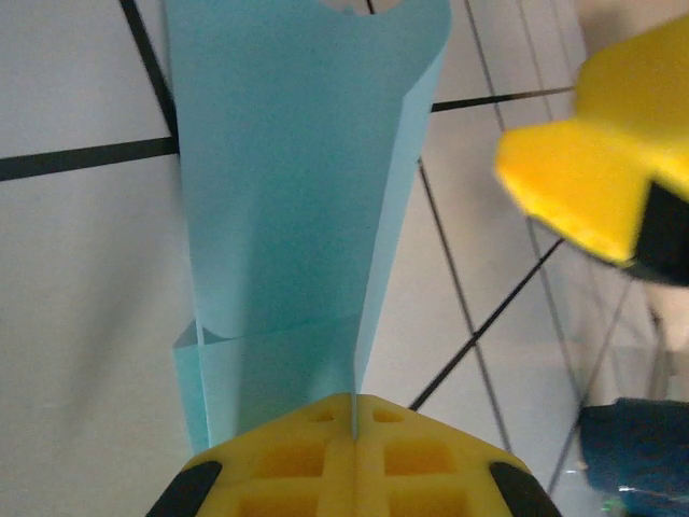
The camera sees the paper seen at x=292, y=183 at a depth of 11.9 cm.
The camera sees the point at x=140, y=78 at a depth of 9.4 cm.
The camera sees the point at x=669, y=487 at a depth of 22.1 cm.
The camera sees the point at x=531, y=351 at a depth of 22.7 cm.
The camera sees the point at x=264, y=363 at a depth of 10.5 cm.
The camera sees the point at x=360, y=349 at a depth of 13.3 cm.
